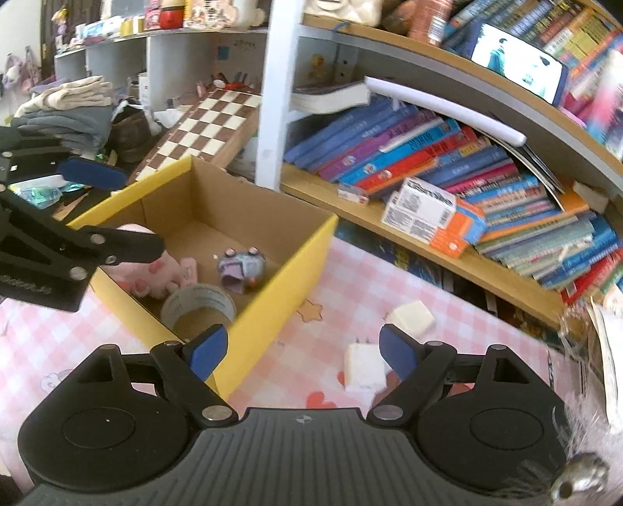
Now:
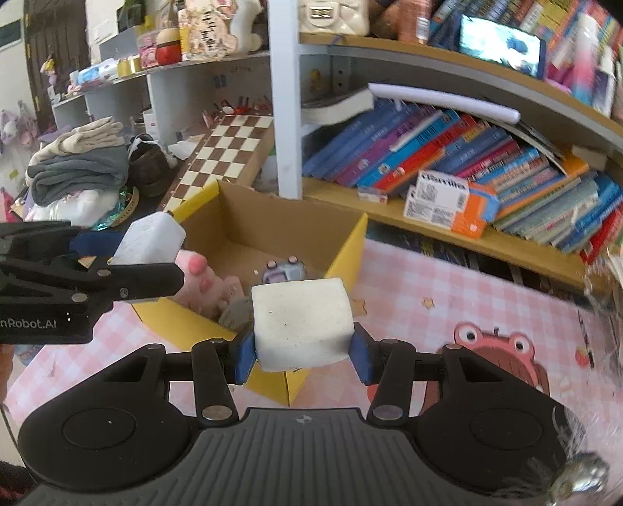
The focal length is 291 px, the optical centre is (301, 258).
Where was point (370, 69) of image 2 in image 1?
[375, 63]
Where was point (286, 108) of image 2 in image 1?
[276, 90]
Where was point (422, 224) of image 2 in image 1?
[399, 233]
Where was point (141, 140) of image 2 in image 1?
[128, 103]
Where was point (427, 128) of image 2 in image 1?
[422, 134]
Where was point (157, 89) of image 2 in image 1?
[155, 53]
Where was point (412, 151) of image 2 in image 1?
[402, 155]
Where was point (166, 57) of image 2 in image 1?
[169, 22]
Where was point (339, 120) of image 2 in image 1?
[330, 110]
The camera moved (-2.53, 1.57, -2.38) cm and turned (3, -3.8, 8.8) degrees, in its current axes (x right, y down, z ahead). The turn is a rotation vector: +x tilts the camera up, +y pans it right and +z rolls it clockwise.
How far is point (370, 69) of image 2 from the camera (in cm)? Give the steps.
Match in image 1: (375, 63)
Lens distortion: too large to triangulate
Depth ≈ 55.4 cm
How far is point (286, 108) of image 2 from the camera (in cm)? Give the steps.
Match in image 1: (276, 90)
Lens distortion: too large to triangulate
Depth ≈ 41.7 cm
